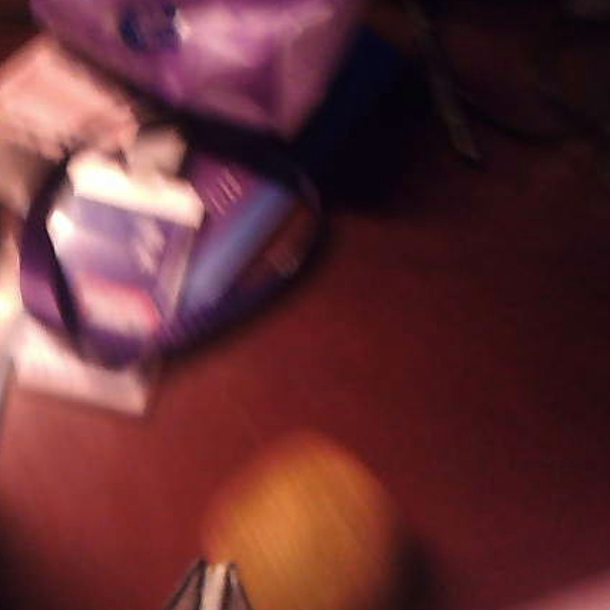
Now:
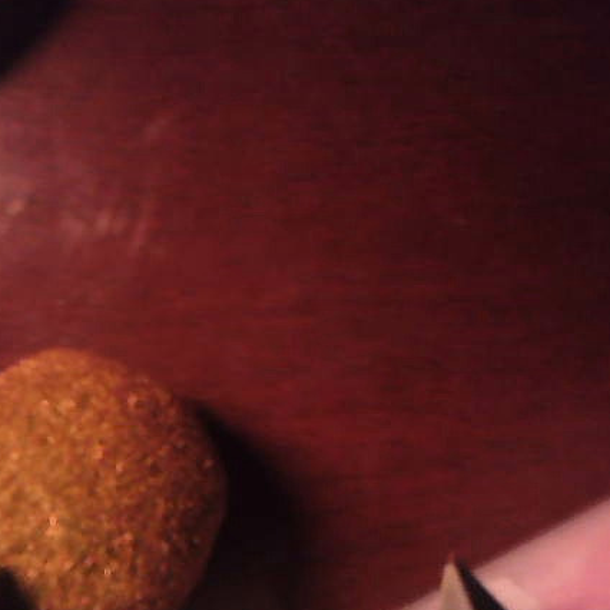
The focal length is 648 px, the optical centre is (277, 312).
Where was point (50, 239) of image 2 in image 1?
[293, 393]
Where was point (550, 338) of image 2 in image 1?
[573, 483]
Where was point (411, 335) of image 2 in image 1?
[490, 471]
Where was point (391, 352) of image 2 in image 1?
[478, 479]
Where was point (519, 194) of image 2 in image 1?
[551, 396]
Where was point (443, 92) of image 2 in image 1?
[506, 336]
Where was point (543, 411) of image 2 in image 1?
[571, 527]
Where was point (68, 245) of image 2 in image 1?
[302, 397]
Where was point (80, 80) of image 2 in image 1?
[314, 313]
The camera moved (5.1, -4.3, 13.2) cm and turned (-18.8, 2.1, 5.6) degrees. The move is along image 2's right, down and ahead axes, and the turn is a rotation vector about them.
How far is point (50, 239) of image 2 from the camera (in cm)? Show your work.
In image 1: (293, 393)
Lens distortion: small
Corrected for the turn = (293, 393) rotated by (18.8, -2.1, -5.6) degrees = (266, 178)
Parallax in x = 266 - 50 = 216 px
Pixels from centre = 266 - 277 = -11 px
Depth = (focal length × move right - pixels from centre × move ahead) / parallax = (648 × 5.1 - (-11) × 13.2) / 216 = (3304.8 - (-145.2)) / 216 = 3450 / 216 = 16.0 cm
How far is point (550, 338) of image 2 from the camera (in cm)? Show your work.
In image 1: (573, 483)
Lens distortion: small
Corrected for the turn = (573, 483) rotated by (18.8, -2.1, -5.6) degrees = (542, 239)
Parallax in y = 239 - 338 = -99 px
Pixels from centre = 239 - 312 = -73 px
Depth = (focal length × move down - pixels from centre × move ahead) / parallax = (648 × (-4.3) - (-73) × 13.2) / (-99) = (-2786.4 - (-963.6)) / (-99) = -1822.8 / (-99) = 18.4 cm
